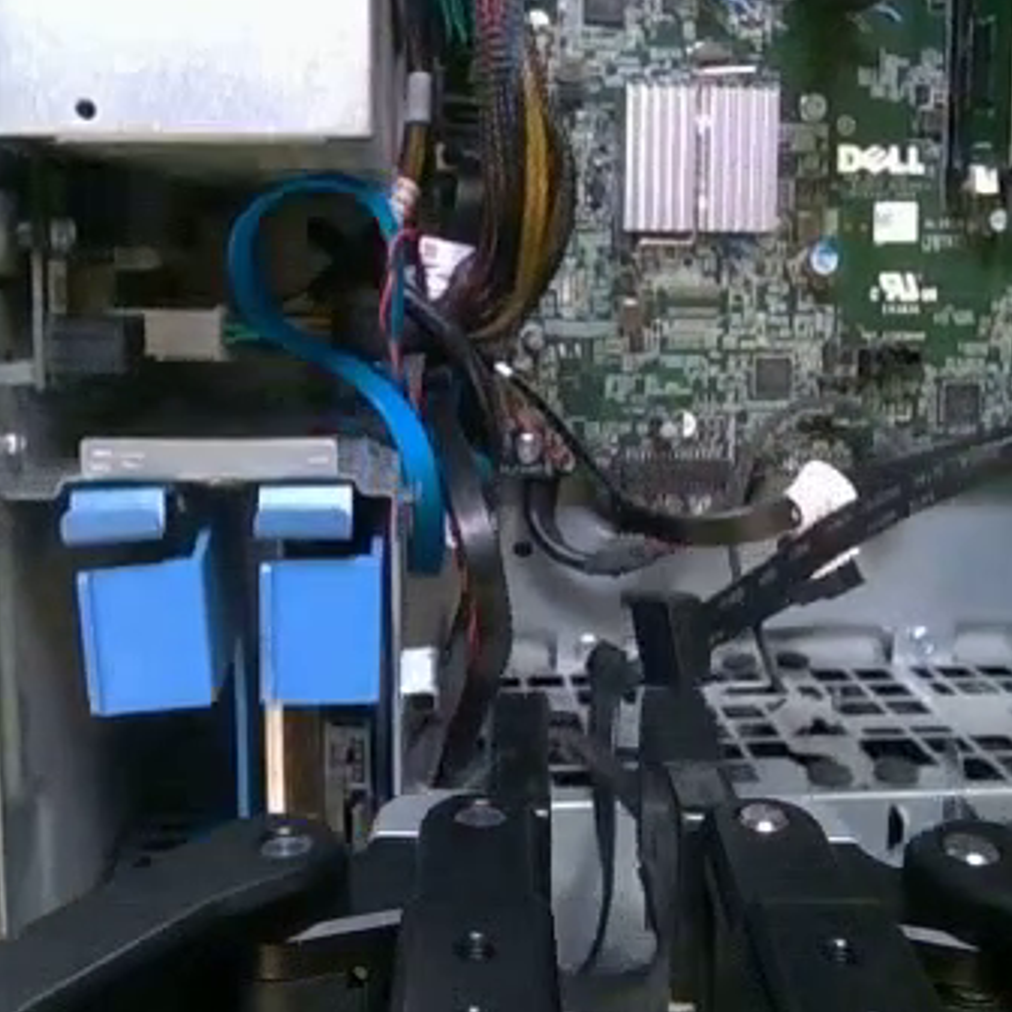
Please work out how wide the finned silver heatsink at <703, 143> is.
Answer: 1.7 in
i need the depth for the finned silver heatsink at <703, 143>
Answer: 13.0 in
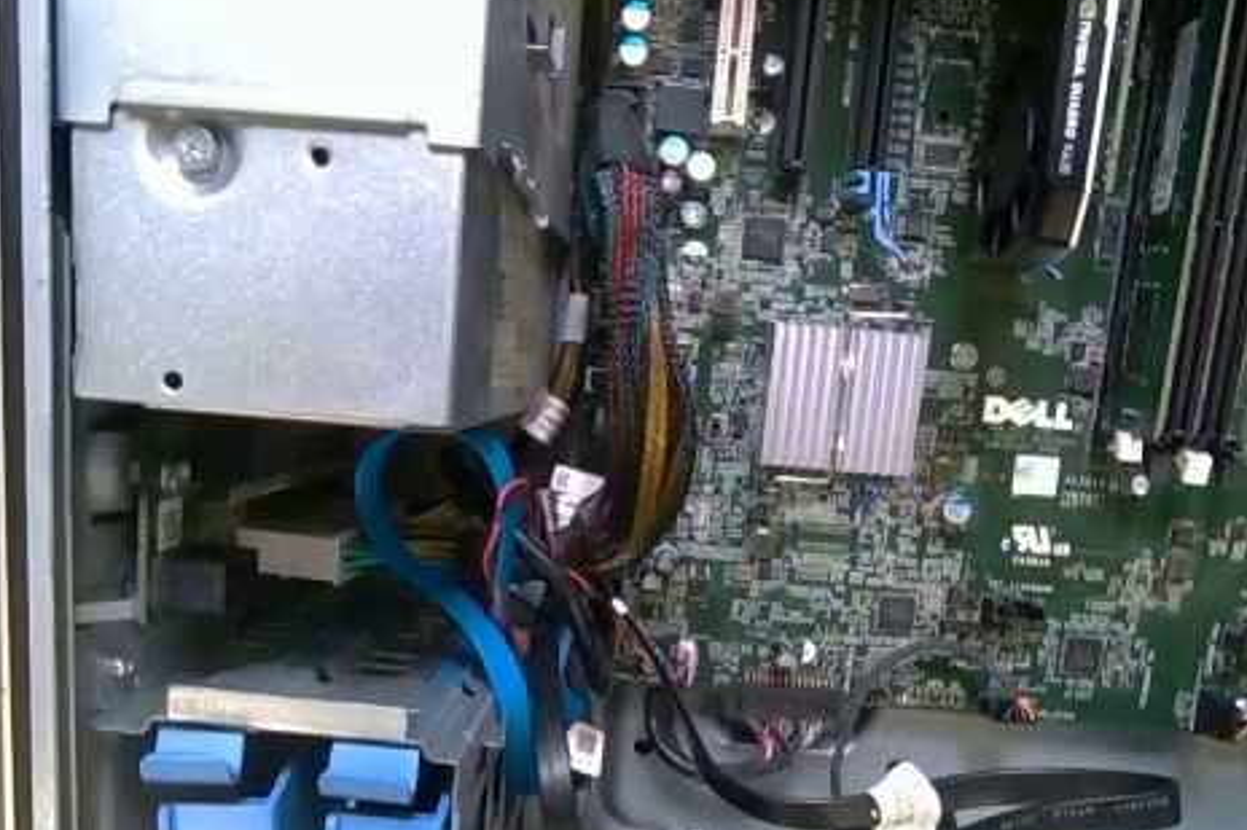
i need the depth for the silver power-supply box
Answer: 6.3 in
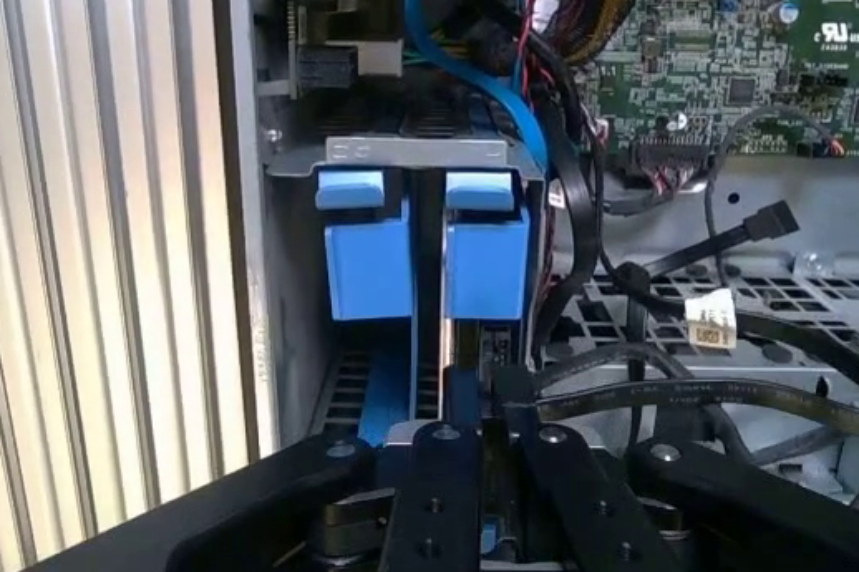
i need the depth for the white tag at <708, 314>
Answer: 7.3 in
